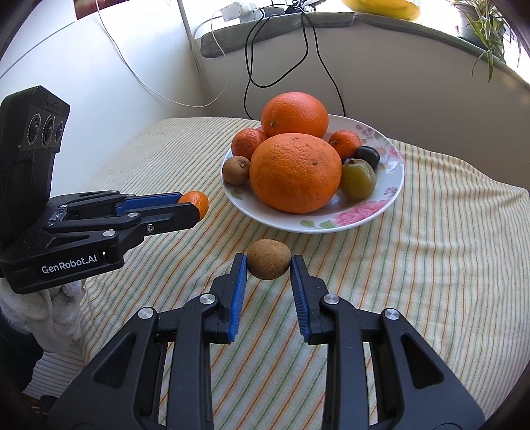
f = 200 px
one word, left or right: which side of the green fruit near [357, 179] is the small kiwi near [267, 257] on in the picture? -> left
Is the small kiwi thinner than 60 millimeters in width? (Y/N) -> Y
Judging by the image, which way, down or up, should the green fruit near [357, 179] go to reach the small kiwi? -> down
